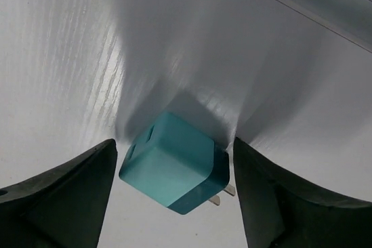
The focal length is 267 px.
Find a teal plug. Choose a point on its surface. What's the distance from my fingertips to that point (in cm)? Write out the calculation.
Where the fingertips would meet: at (173, 146), depth ≈ 14.9 cm
Teal plug: at (174, 172), depth ≈ 12.8 cm
Forward = object depth - fingertip depth = 12.8 - 14.9 = -2.1 cm
Right of the fingertips ≈ 0.1 cm
Down from the fingertips ≈ 1.0 cm
Total distance = √(forward² + right² + down²) = √((-2.1)² + 0.1² + 1.0²) = 2.3 cm
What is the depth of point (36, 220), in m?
0.070
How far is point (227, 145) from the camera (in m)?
0.150
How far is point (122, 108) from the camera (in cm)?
14.2
